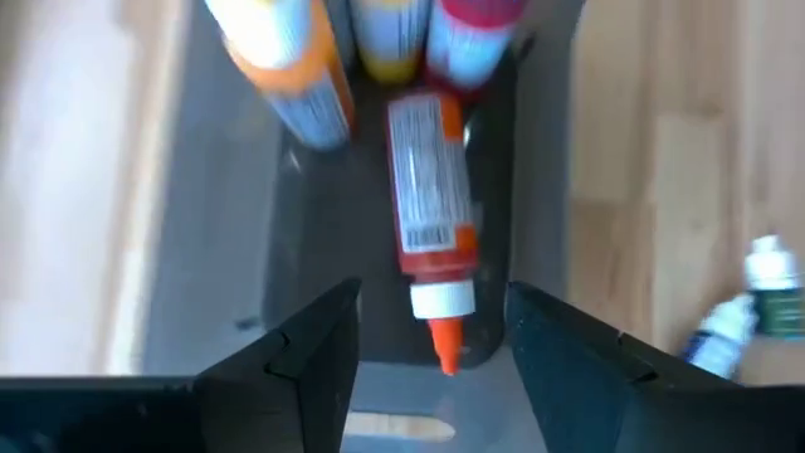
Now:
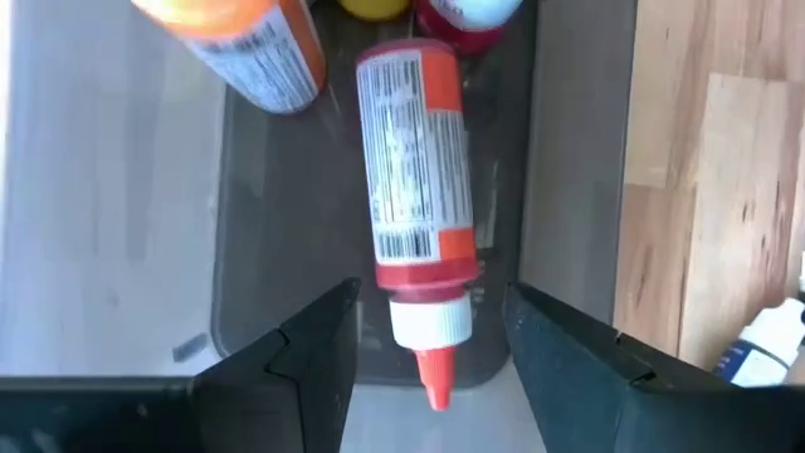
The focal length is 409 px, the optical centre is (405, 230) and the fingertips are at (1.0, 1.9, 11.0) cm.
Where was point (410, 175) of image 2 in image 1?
[431, 186]
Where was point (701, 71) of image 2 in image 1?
[650, 115]
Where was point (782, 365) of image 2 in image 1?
[737, 348]
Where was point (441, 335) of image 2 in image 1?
[451, 308]
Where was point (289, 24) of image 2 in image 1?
[334, 85]
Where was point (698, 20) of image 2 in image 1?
[643, 82]
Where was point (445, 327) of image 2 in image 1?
[455, 302]
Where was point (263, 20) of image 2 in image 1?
[318, 82]
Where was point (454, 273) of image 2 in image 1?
[461, 258]
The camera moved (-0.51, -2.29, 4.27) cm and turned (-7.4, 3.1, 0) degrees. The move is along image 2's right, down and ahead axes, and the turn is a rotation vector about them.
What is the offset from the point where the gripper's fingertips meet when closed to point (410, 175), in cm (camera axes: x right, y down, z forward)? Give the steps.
Match in image 1: (431, 186)
Lens distortion: small
Corrected for the turn = (431, 186) rotated by (7.4, -3.1, 0) degrees = (409, 132)
Disparity in y = 132 - 175 = -43 px
Pixels from centre = 132 - 230 = -98 px
Depth = (focal length × move down - pixels from centre × move ahead) / disparity = (409 × (-2.29) - (-98) × 4.27) / (-43) = (-936.61 - (-418.46)) / (-43) = -518.15 / (-43) = 12.0 cm
Right of the camera = (x - centre x) × depth / focal length = (410 - 405) × 12.0 / 409 = 0.1 cm
Down from the camera = (y - centre y) × depth / focal length = (175 - 230) × 12.0 / 409 = -1.6 cm
Offset = (right, down, depth) - fingertips = (0.1, -1.6, 12.0) - (1.0, 1.9, 11.0) = (-0.9, -3.5, 1.0) cm
Is that point where the fingertips would close? no
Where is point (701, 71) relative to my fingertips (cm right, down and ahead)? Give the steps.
Match in image 1: (650, 115)
Lens distortion: small
Corrected for the turn = (650, 115) rotated by (7.4, -3.1, 0) degrees = (631, 60)
Disparity in x = 631 - 701 = -70 px
Pixels from centre = 631 - 405 = 226 px
Depth = (focal length × move right - pixels from centre × move ahead) / disparity = (409 × (-0.51) - 226 × 4.27) / (-70) = (-208.59 - 965.02) / (-70) = -1173.61 / (-70) = 16.8 cm
Right of the camera ≈ 12.4 cm
Down from the camera ≈ -6.6 cm
Offset = (right, down, depth) - fingertips = (12.4, -6.6, 16.8) - (1.0, 1.9, 11.0) = (11.4, -8.5, 5.8) cm
Is that point where the fingertips would close? no
